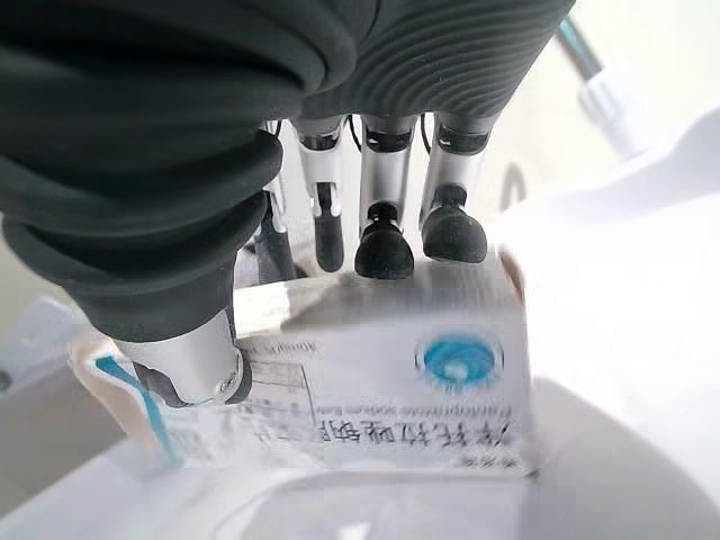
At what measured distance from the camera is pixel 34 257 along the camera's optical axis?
0.155 feet

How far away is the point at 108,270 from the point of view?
0.049m

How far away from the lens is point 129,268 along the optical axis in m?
0.050

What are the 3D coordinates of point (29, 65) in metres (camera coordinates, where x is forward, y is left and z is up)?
(0.035, 0.033, 0.021)

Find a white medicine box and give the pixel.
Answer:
(384,371)

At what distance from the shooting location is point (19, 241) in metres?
0.047

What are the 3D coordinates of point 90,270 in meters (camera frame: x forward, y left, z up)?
(0.048, 0.037, 0.000)

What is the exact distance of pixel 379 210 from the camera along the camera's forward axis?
0.440ft

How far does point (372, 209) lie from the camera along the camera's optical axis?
0.135 meters

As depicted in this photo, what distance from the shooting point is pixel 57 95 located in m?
0.037

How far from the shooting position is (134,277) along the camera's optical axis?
0.050 meters
